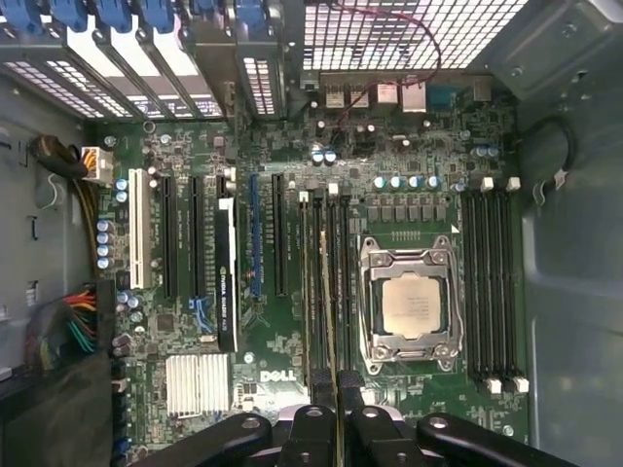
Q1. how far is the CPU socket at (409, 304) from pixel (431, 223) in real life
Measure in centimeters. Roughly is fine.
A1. 6 centimeters

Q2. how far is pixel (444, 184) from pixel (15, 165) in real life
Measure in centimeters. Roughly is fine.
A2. 28 centimeters

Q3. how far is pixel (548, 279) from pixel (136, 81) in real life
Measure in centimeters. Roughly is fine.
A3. 30 centimeters

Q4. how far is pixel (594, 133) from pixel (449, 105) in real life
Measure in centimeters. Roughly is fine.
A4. 10 centimeters

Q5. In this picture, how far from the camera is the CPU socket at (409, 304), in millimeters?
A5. 285 millimeters

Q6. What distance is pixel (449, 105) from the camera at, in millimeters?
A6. 297 millimeters

